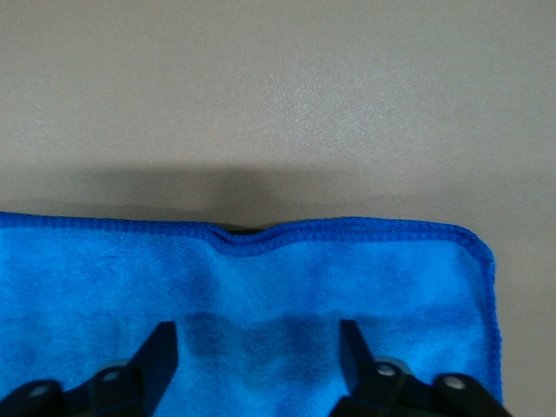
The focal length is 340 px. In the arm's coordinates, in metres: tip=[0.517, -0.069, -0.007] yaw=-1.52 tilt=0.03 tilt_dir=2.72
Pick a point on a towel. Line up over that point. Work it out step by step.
Towel: pixel (257, 303)
Going straight down, the gripper lands at: (258, 332)
Error right in the image ≈ 0.001 m
Error up in the image ≈ 0.019 m
Image right, in the arm's axes = (cos(yaw), sin(yaw)) = (cos(-1.52), sin(-1.52)) = (0.051, -0.999)
Image up, in the arm's axes = (-sin(yaw), cos(yaw)) = (0.999, 0.051)
Move = error right × image right + error up × image up = 0.001 × (0.051, -0.999) + 0.019 × (0.999, 0.051) = (0.019, 0.000) m
Goal = tip + move = (0.517, -0.069) + (0.019, 0.000) = (0.536, -0.069) m
Length of the move = √(0.019² + 0.000²) = 0.019 m
Lined up already (within 0.02 m)? 0.019 < 0.02, so yes
